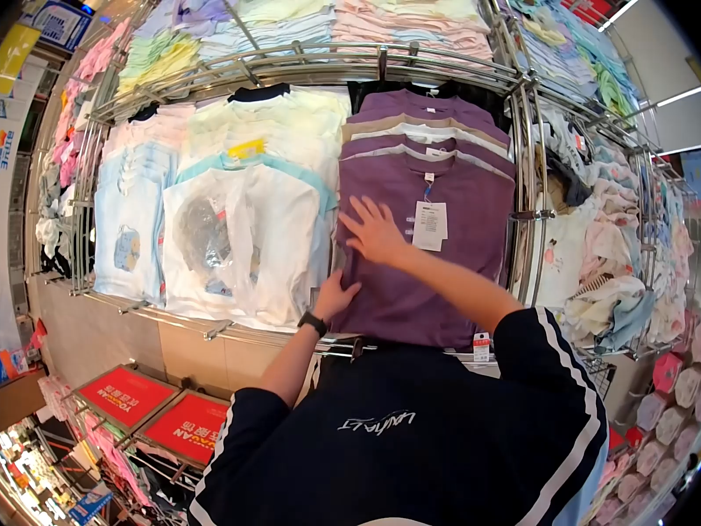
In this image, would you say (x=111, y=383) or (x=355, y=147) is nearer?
(x=355, y=147)

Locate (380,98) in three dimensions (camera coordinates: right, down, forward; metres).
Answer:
(0.083, -0.436, 0.616)

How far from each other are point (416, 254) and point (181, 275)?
0.655 metres

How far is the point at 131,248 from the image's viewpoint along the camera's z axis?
72.6 cm

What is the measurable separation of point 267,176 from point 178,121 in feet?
1.426

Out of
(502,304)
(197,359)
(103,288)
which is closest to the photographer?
(502,304)

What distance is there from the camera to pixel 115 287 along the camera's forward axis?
749 mm

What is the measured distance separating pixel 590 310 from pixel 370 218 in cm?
73.7

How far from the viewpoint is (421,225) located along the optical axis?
638 millimetres

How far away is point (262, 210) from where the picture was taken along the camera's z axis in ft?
2.115

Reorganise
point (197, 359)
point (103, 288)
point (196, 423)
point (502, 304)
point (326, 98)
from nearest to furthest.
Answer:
1. point (502, 304)
2. point (326, 98)
3. point (103, 288)
4. point (196, 423)
5. point (197, 359)

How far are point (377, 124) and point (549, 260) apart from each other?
616 millimetres

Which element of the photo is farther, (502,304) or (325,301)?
(325,301)

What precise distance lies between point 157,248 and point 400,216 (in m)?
0.727

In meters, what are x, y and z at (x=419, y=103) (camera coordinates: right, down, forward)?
(0.188, -0.425, 0.612)

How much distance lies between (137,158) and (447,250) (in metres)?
1.043

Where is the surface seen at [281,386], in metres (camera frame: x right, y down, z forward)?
(-0.122, 0.220, 0.434)

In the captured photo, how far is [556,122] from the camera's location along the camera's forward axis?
507 millimetres

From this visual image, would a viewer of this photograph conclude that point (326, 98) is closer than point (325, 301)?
No

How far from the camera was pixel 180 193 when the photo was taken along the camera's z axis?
0.646 m

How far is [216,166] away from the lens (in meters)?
0.644

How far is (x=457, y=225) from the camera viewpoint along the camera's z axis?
2.036ft

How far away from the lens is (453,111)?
2.000 feet
